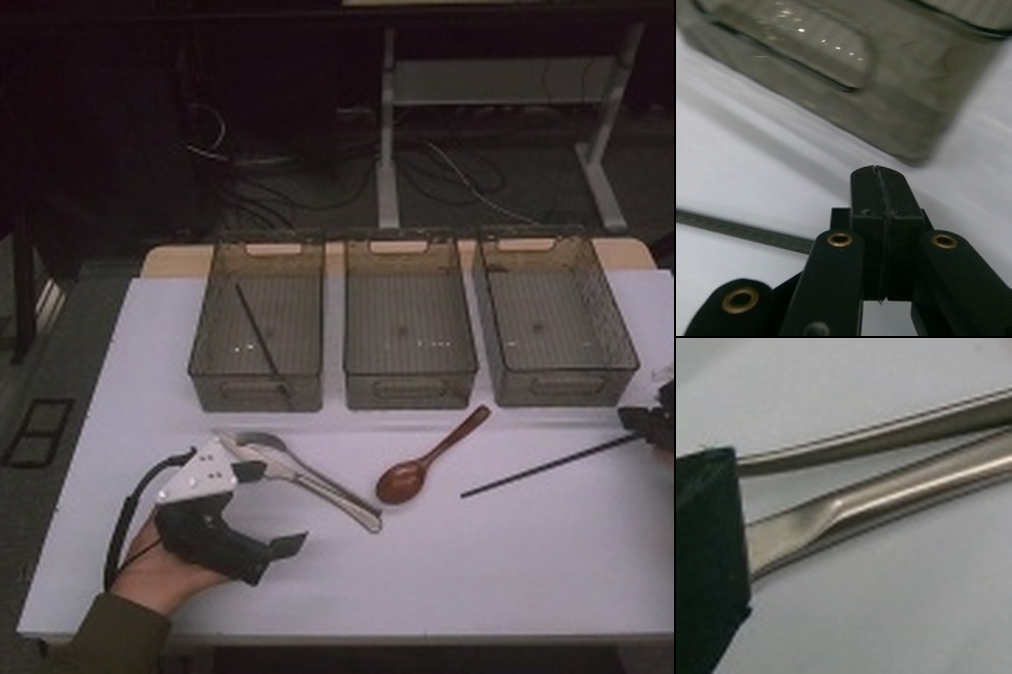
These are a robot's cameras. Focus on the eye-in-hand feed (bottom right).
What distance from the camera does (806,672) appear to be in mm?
148

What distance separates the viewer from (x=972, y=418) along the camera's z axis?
17.9 cm

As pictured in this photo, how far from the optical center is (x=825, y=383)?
0.195 meters

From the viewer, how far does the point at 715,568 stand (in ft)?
0.286

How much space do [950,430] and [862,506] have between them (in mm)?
34

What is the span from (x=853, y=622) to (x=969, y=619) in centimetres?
2.5

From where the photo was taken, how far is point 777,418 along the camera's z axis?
188 millimetres

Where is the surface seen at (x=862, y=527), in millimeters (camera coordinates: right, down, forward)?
(5, 5, 164)

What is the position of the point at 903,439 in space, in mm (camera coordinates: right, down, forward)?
(16, -17, 178)

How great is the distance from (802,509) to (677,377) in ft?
0.202

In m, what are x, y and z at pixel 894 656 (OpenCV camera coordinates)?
(0.011, 0.031, 0.148)

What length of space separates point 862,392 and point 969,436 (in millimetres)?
33

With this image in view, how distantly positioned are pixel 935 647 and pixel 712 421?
8.5cm

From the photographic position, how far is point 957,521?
16.5 centimetres

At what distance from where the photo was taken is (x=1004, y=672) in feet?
0.469

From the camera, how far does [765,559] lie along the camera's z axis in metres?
0.160

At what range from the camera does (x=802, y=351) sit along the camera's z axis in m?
0.203

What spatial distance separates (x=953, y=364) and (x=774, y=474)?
0.201ft
